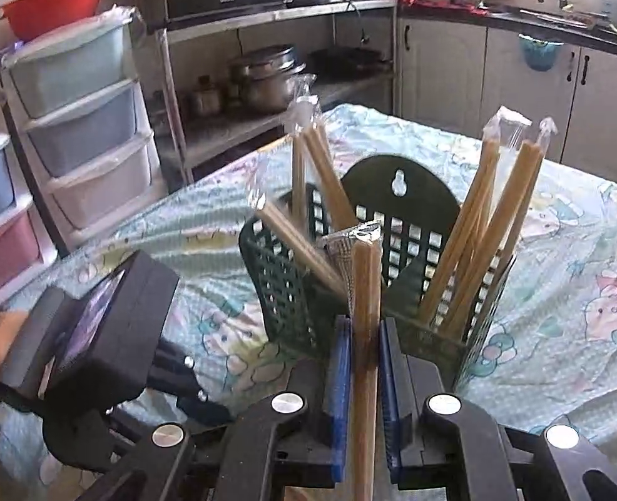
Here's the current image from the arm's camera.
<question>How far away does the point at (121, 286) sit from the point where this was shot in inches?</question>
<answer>7.0 inches</answer>
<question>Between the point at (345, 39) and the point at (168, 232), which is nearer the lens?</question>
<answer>the point at (168, 232)</answer>
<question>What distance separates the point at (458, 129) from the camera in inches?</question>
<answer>65.1 inches</answer>
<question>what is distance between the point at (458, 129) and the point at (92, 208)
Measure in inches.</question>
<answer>61.2 inches</answer>
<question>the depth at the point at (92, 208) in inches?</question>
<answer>35.5 inches</answer>
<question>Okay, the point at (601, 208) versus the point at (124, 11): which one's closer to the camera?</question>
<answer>the point at (601, 208)</answer>
